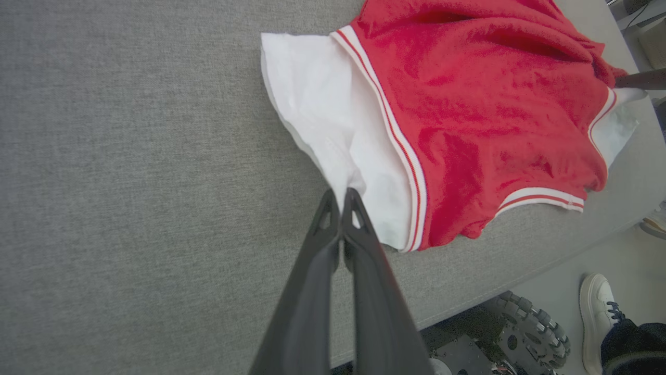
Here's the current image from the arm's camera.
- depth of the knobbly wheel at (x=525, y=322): 40 cm
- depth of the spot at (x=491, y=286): 21 cm
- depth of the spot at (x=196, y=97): 14 cm
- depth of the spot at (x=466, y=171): 19 cm
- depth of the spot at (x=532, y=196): 23 cm
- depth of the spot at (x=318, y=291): 6 cm
